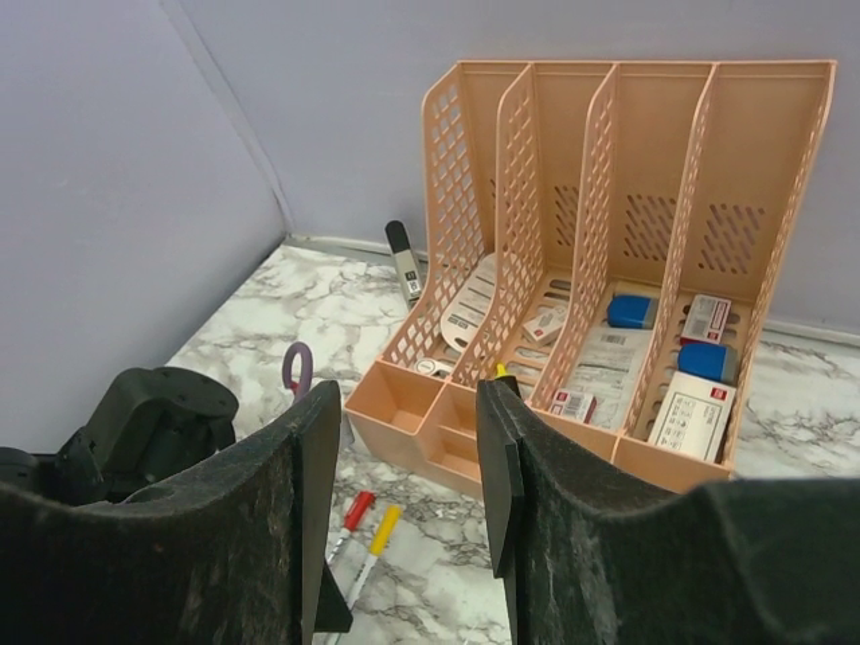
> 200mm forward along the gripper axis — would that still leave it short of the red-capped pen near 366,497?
Nope.
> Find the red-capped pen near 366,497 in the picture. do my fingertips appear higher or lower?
Higher.
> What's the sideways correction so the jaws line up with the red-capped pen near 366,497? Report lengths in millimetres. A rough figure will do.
left by 57
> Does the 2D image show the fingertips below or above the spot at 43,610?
Above.
